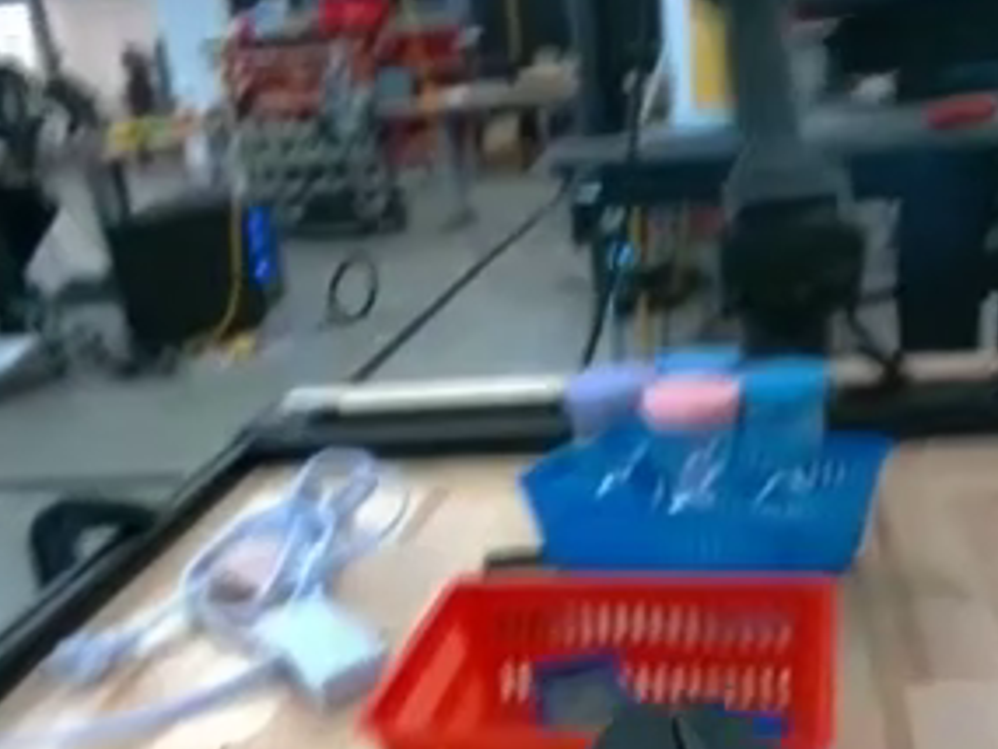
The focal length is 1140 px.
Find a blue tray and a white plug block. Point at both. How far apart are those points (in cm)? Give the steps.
Blue tray: pixel (607, 533), depth ≈ 54.5 cm
White plug block: pixel (327, 645), depth ≈ 50.7 cm
Difference across the image ≈ 13.6 cm
Depth difference = 54.5 − 50.7 = 3.8 cm
Total distance = √(difference across the image² + depth difference²) = √(13.6² + 3.8²) = 14.1 cm
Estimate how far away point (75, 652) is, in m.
0.536
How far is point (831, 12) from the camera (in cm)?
119.1
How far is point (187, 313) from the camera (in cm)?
436.4
